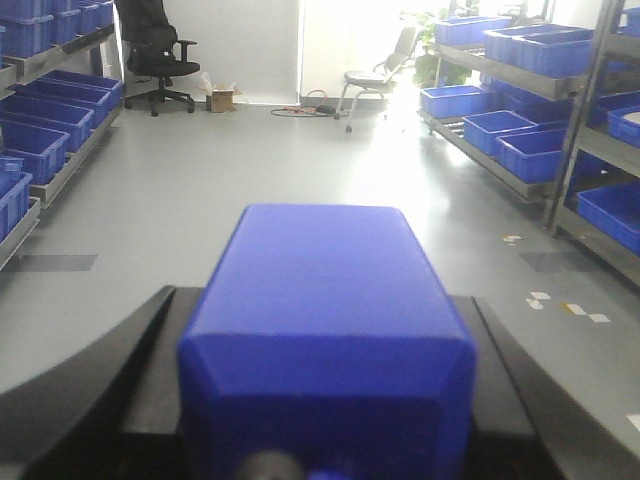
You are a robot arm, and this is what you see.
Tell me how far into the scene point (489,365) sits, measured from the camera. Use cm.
8.4 centimeters
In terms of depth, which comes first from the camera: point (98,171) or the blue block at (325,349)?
The blue block at (325,349)
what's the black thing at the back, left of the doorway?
An office chair
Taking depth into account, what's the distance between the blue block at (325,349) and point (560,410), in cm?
3.6 centimeters
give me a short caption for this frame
A gripper camera view of a storage room with shelves of blue bins on both sides.
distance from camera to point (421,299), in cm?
8.2 centimeters
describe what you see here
A blue object fills the near foreground at the gripper, with a grey floor beyond it, racks of blue bins along both sides, and two chairs near the back wall.
